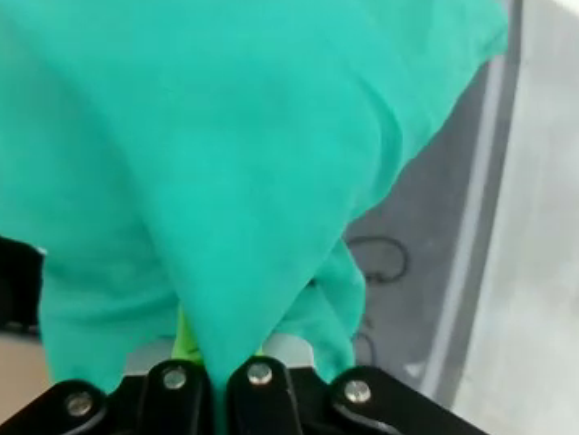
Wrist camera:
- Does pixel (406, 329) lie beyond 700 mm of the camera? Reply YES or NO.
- YES
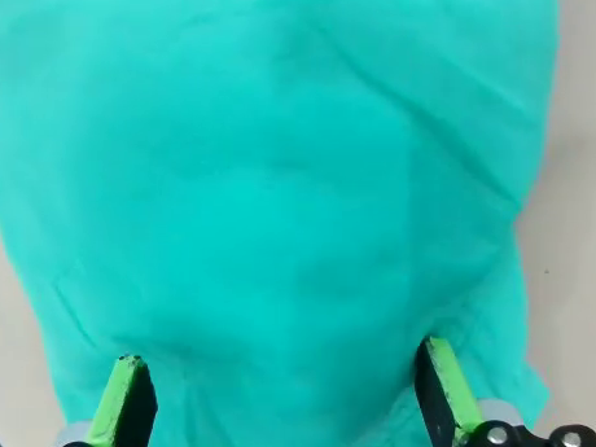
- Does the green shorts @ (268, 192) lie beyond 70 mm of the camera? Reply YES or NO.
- YES
